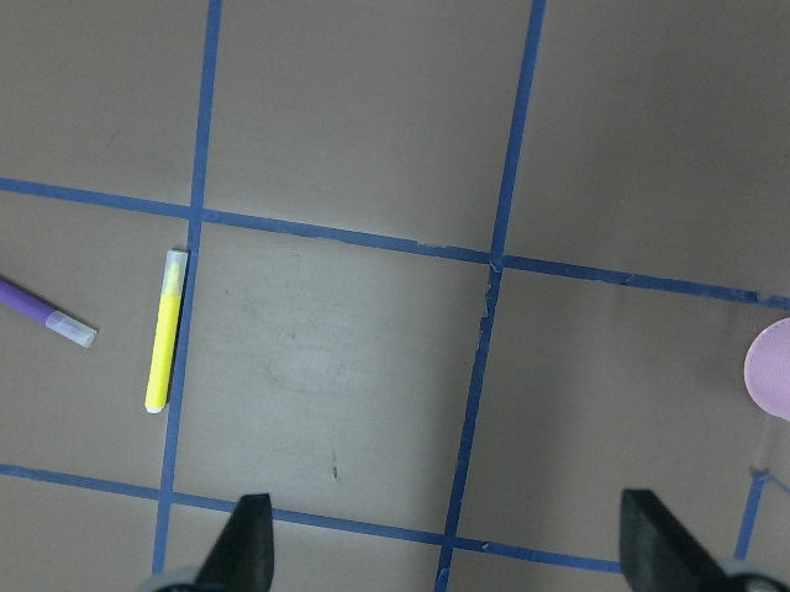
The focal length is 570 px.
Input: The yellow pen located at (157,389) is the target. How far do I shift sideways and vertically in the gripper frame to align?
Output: left by 20.9 centimeters, down by 5.0 centimeters
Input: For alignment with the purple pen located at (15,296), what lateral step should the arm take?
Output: left by 32.1 centimeters
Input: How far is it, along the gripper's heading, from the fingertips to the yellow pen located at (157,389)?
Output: 29.7 centimeters
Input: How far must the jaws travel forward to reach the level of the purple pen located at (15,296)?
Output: 29.8 centimeters
